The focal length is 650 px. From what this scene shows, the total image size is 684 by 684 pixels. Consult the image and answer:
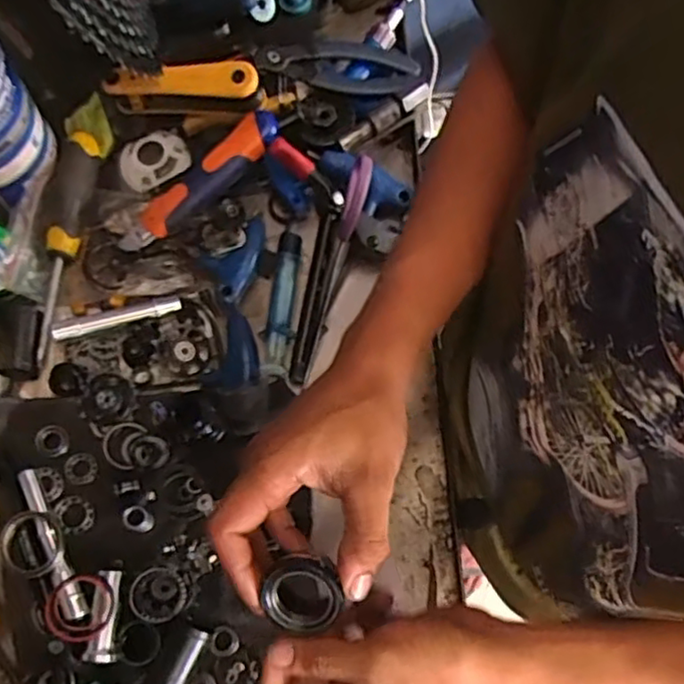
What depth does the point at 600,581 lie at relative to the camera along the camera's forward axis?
1.060ft

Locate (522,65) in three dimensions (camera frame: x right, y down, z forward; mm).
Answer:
(93, -133, 354)

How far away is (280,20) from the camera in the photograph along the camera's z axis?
0.63 metres

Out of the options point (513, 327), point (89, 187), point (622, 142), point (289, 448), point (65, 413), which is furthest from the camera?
point (89, 187)

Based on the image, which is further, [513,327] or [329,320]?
[329,320]

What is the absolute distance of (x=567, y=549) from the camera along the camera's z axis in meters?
0.36

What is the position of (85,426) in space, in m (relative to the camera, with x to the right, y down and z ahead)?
(-0.214, 0.077, 0.556)

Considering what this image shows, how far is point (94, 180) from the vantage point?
62.6 cm

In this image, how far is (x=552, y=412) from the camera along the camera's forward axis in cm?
34.3

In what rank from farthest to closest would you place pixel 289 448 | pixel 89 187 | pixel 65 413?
pixel 89 187, pixel 65 413, pixel 289 448

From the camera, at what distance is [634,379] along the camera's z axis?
267 millimetres

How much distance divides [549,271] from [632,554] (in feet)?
0.48

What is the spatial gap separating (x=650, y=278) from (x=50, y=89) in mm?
612

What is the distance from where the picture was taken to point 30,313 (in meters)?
0.58

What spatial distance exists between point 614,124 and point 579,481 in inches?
7.28

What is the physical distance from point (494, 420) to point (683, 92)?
0.24 m

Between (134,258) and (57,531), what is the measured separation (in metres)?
0.24

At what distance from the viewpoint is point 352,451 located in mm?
333

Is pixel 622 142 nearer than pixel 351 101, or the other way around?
pixel 622 142

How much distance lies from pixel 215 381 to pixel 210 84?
0.814ft

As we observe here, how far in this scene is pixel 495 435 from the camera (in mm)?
423

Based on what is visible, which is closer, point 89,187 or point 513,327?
point 513,327

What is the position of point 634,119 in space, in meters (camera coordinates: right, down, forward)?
(0.101, -0.072, 0.233)
